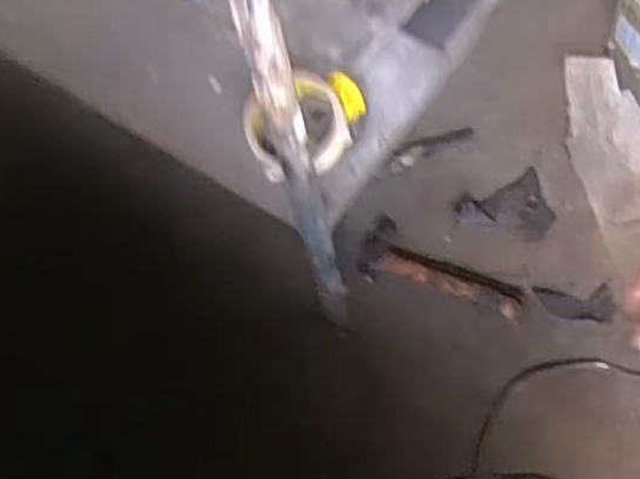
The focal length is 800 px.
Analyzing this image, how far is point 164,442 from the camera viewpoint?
914 mm

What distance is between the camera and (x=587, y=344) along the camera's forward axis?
87.5cm

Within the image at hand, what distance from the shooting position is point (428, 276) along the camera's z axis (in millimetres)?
914

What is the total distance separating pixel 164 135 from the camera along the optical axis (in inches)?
30.38

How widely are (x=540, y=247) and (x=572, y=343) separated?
125 millimetres

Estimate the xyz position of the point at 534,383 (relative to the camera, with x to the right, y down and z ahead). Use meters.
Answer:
(0.242, 0.163, 0.871)

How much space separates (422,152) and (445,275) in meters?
0.18

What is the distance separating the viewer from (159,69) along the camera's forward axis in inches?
30.71

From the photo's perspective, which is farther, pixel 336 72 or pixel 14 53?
pixel 14 53

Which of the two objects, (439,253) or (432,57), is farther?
(439,253)

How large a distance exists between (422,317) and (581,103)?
0.34m

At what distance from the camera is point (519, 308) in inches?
34.69

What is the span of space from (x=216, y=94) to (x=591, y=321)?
47.6 centimetres

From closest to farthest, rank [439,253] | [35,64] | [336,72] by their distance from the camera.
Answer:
[336,72]
[35,64]
[439,253]

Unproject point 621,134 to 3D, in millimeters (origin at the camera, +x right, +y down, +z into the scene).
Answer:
(385, -135, 984)

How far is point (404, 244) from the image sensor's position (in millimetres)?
950

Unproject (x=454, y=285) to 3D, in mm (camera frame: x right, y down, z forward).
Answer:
(155, 53, 901)

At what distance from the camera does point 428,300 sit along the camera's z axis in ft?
3.04

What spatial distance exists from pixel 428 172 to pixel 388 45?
0.24 m

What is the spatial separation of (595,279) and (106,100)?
0.56 metres

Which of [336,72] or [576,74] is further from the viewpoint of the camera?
[576,74]

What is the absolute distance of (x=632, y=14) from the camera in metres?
0.94

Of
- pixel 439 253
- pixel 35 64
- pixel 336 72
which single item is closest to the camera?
pixel 336 72
